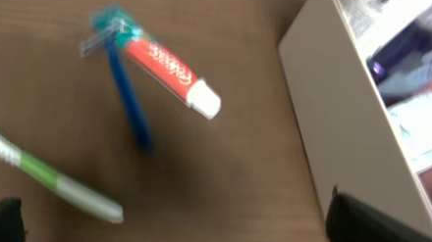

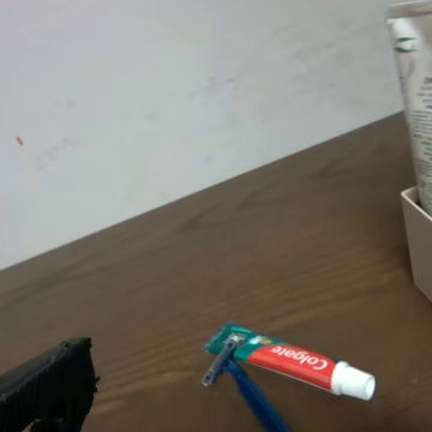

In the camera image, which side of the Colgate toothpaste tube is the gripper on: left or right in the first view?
Right
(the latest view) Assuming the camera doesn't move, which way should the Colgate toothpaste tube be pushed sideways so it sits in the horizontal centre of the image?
Left
